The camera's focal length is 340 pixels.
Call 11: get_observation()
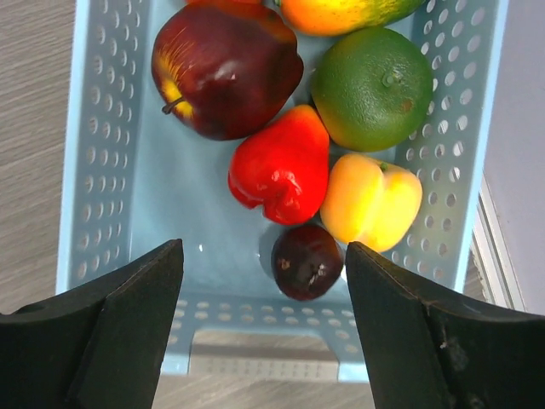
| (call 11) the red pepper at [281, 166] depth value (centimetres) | 18.8 |
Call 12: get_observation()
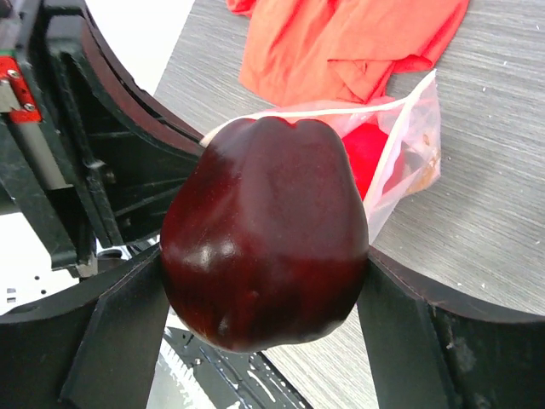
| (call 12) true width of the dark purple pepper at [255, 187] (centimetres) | 6.9 |
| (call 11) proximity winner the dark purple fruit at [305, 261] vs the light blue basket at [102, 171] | light blue basket |
